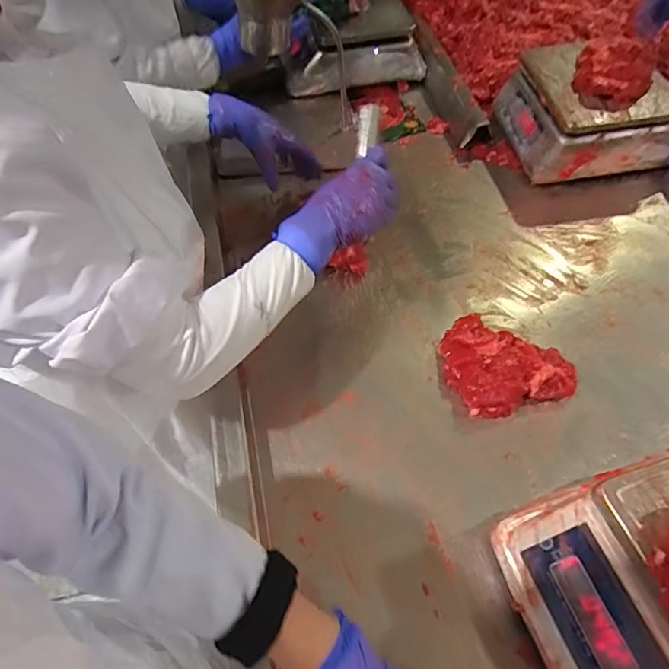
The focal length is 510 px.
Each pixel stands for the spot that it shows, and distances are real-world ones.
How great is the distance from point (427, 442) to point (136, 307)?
366 millimetres

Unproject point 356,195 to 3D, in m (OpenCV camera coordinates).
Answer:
(0.024, -0.158, 0.582)

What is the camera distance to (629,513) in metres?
0.420

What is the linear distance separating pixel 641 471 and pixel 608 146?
0.567 metres

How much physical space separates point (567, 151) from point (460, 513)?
577mm

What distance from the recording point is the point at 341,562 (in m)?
0.529

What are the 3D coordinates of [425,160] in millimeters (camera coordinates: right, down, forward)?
(155, -303, 896)

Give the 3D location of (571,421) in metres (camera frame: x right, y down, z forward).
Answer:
(0.282, 0.104, 0.631)

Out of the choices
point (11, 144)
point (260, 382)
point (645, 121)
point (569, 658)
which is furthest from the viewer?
point (645, 121)

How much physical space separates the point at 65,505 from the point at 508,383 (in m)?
0.481

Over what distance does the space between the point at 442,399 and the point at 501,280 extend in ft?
0.701

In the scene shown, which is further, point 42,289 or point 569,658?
point 569,658

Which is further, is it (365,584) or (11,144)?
(365,584)

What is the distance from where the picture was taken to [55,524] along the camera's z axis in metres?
0.289

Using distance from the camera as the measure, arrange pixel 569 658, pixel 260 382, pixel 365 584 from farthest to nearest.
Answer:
pixel 260 382 > pixel 365 584 > pixel 569 658

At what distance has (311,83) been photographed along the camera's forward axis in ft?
3.189

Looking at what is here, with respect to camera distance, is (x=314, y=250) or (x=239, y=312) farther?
(x=314, y=250)

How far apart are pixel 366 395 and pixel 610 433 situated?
0.940 feet

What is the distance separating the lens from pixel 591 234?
31.17 inches

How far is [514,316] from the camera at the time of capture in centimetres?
71.5

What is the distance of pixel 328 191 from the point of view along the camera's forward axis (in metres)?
0.557

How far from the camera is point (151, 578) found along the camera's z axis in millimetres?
330

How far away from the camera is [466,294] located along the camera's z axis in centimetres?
73.3
